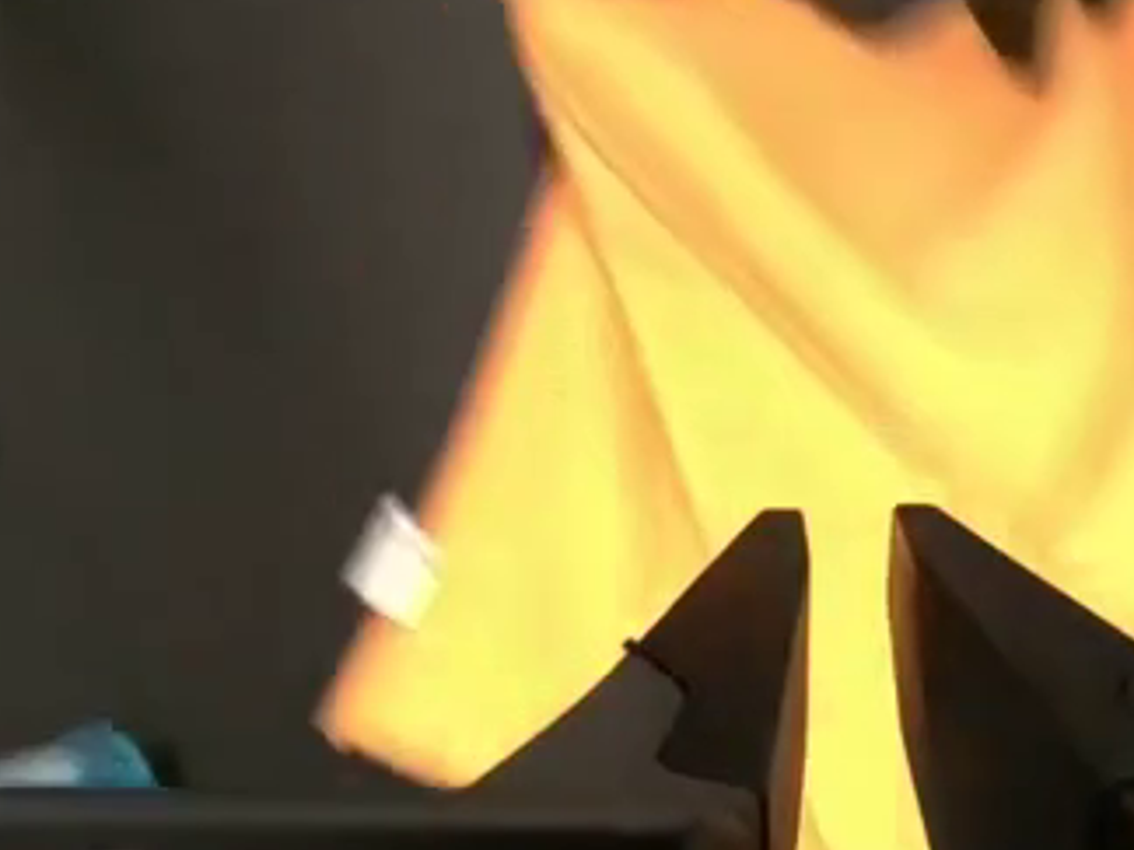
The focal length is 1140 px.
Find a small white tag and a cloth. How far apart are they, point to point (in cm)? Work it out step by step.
Small white tag: pixel (390, 575), depth ≈ 27.5 cm
Cloth: pixel (855, 306), depth ≈ 30.7 cm
Gap in the image plane ≈ 13.4 cm
Depth gap = 30.7 - 27.5 = 3.2 cm
Total distance = √(gap in the image plane² + depth gap²) = √(13.4² + 3.2²) = 13.8 cm
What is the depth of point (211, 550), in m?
0.278
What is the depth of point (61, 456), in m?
0.283
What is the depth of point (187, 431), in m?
0.288
